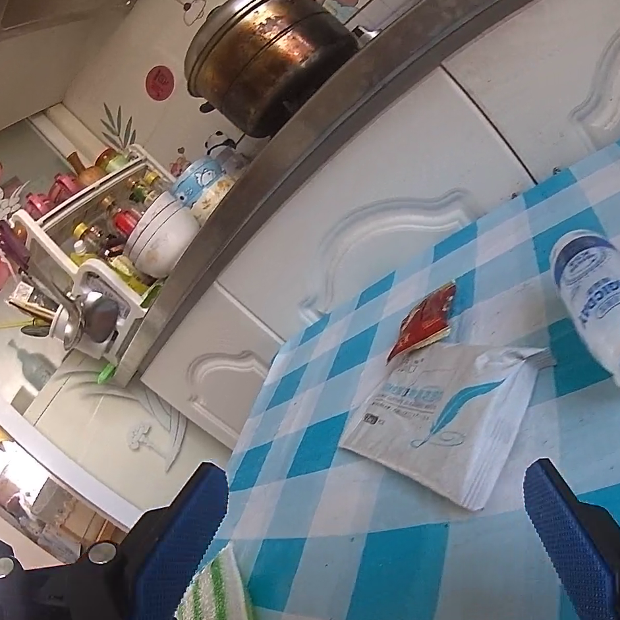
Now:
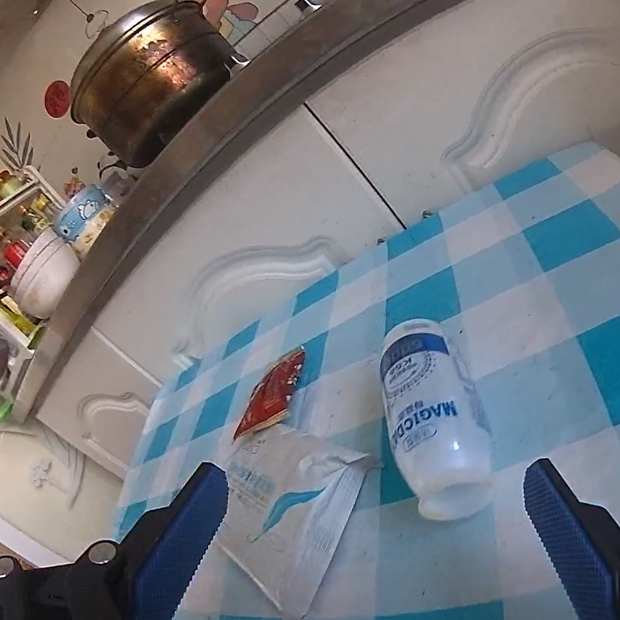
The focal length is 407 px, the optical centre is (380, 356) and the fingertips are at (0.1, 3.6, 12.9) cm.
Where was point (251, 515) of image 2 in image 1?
[414, 424]
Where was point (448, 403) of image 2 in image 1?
out of view
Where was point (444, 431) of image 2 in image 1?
out of view
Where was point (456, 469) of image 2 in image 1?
out of view
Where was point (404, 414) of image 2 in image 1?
[593, 288]
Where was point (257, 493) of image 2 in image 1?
[420, 403]
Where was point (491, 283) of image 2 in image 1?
out of view
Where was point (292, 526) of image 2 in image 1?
[471, 418]
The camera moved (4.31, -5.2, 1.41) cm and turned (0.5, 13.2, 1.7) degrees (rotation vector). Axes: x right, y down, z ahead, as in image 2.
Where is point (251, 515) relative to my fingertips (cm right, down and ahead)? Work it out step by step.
Same point in image 1: (414, 424)
Lens distortion: too large to triangulate
Estimated depth: about 21.7 cm
Right of the camera: about -7.5 cm
Down from the camera: about 9.3 cm
Offset = (right, down, depth) - fingertips = (-7.5, 9.3, 21.7) - (0.1, 3.6, 12.9) = (-7.6, 5.7, 8.8) cm
Between the fingers? no
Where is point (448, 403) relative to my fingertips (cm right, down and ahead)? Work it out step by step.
Same point in image 1: out of view, so can't triangulate
Estimated depth: about 15.4 cm
Right of the camera = (x - centre x) * depth / focal length = (448 - 380) * 15.4 / 407 = 2.6 cm
Down from the camera = (y - centre y) * depth / focal length = (403 - 356) * 15.4 / 407 = 1.8 cm
Offset = (right, down, depth) - fingertips = (2.6, 1.8, 15.4) - (0.1, 3.6, 12.9) = (2.5, -1.8, 2.5) cm
Between the fingers? no
